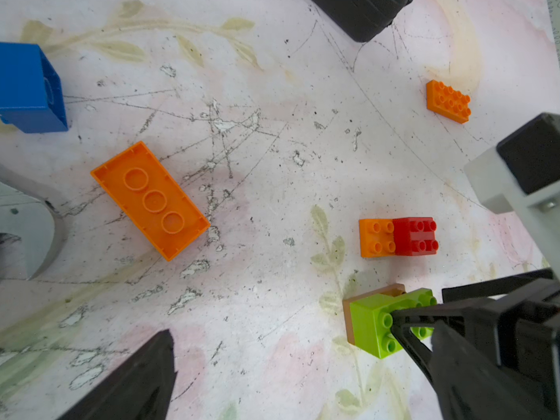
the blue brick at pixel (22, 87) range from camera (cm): 13.5
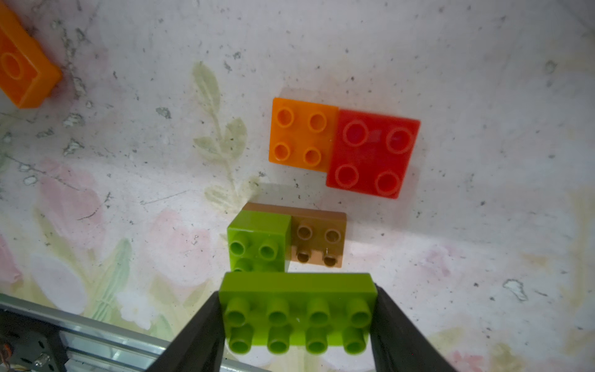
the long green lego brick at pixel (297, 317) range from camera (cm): 8.6
